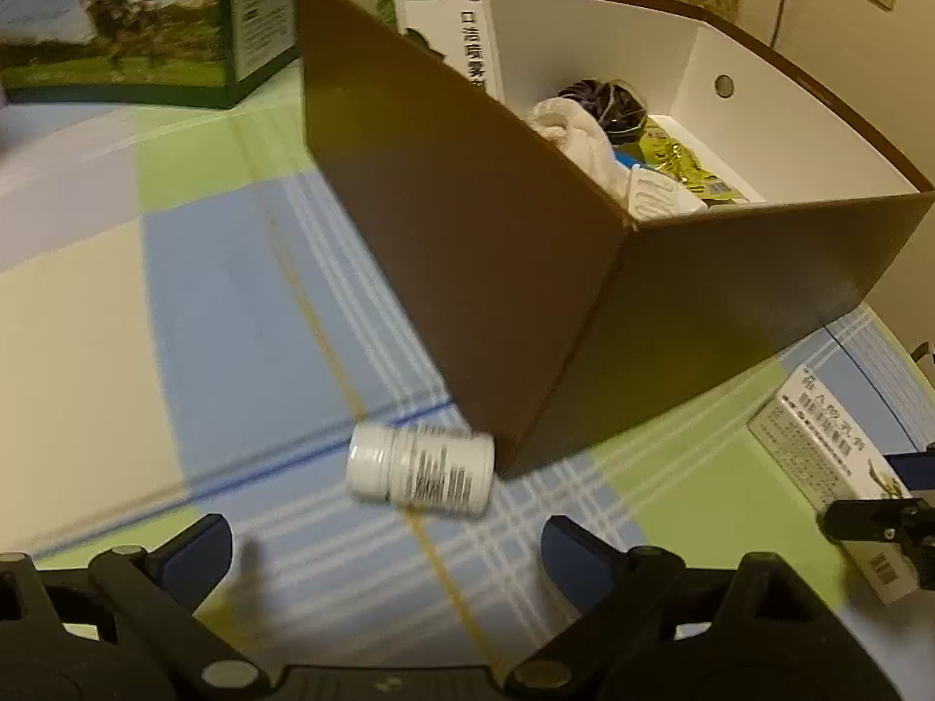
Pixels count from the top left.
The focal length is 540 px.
Q1. What's the z-distance of the white bottle from the camera (cm)?
A1. 17.0

Q2. What's the z-distance of the upright white-and-green carton from the camera (cm)?
A2. 23.7

Q3. Need to know how long the white bottle is before moving on. In cm, please.
A3. 4.8

Q4. How much is the width of the white bottle (cm)?
A4. 2.8

